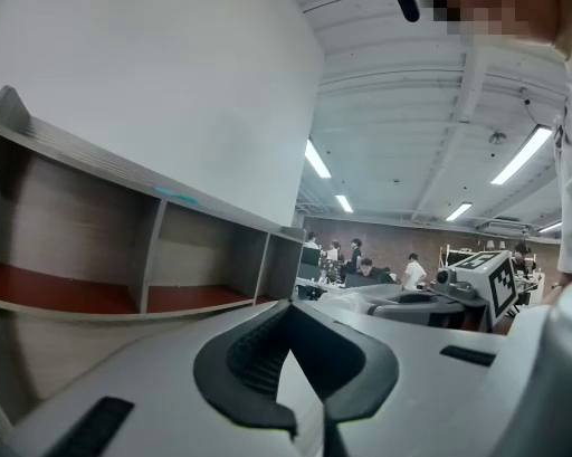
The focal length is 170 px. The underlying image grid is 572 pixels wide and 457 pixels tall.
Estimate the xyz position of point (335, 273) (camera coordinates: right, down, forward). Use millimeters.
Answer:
(836, 765, 2761)

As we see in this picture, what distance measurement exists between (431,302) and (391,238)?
5.228 m

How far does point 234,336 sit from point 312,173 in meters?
3.725

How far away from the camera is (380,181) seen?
3.192m

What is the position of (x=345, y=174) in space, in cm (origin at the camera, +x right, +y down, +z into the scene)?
(126.0, -111.8, 330.7)

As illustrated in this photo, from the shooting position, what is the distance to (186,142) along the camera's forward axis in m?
0.370

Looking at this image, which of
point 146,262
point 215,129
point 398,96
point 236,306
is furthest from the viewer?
point 398,96

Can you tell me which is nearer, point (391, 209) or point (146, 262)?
point (146, 262)

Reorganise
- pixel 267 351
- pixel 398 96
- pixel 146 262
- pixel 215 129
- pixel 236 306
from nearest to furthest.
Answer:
pixel 267 351
pixel 146 262
pixel 215 129
pixel 236 306
pixel 398 96

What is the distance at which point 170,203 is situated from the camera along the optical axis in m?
0.368

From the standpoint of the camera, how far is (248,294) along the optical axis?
19.49 inches

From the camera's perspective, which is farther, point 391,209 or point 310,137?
point 391,209

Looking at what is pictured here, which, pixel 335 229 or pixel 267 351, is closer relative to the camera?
pixel 267 351

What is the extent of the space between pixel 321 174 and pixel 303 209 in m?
2.097

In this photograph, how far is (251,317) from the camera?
87 mm

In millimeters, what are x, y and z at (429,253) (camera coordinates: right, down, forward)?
(4239, 805, 4102)

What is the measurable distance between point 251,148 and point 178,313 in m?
0.557

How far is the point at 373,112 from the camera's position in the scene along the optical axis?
62.15 inches

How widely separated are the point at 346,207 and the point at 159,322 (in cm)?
433.9

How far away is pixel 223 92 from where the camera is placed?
42.1 centimetres

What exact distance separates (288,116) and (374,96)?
139.9 centimetres

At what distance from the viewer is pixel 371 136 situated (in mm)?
2018

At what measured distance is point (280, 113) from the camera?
2.241 feet
